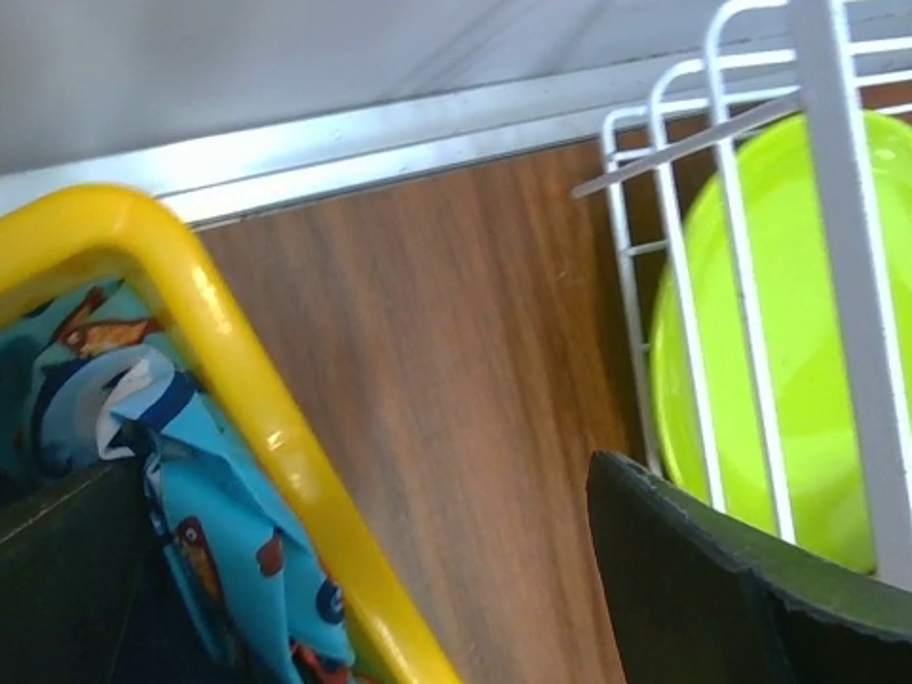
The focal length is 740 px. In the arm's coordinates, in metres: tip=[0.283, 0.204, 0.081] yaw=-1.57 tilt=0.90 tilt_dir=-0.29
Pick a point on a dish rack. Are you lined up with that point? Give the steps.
Dish rack: pixel (819, 78)
Going straight down, the gripper lands at: (294, 436)
Offset right in the picture ≈ 0.078 m
Offset up in the picture ≈ 0.077 m
Picture right, in the arm's axes = (cos(yaw), sin(yaw)) = (cos(-1.57), sin(-1.57)) = (0.001, -1.000)
Picture up, in the arm's axes = (-sin(yaw), cos(yaw)) = (1.000, 0.001)
Move = offset right × picture right + offset up × picture up = 0.078 × (0.001, -1.000) + 0.077 × (1.000, 0.001) = (0.077, -0.078) m
Target = tip + move = (0.283, 0.204) + (0.077, -0.078) = (0.360, 0.126) m
Length of the move = √(0.077² + (-0.078)²) = 0.110 m
Lined up (within 0.02 m)? 0.110 ≥ 0.02, so no
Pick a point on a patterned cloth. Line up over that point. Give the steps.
Patterned cloth: pixel (80, 386)
Going straight down, the gripper lands at: (294, 436)
Offset right in the picture ≈ -0.055 m
Offset up in the picture ≈ 0.017 m
Picture right, in the arm's axes = (cos(yaw), sin(yaw)) = (cos(-1.57), sin(-1.57)) = (0.001, -1.000)
Picture up, in the arm's axes = (-sin(yaw), cos(yaw)) = (1.000, 0.001)
Move = offset right × picture right + offset up × picture up = -0.055 × (0.001, -1.000) + 0.017 × (1.000, 0.001) = (0.017, 0.055) m
Target = tip + move = (0.283, 0.204) + (0.017, 0.055) = (0.300, 0.259) m
Length of the move = √(0.017² + 0.055²) = 0.058 m
Lined up before the move (within 0.02 m)? 0.058 ≥ 0.02, so no
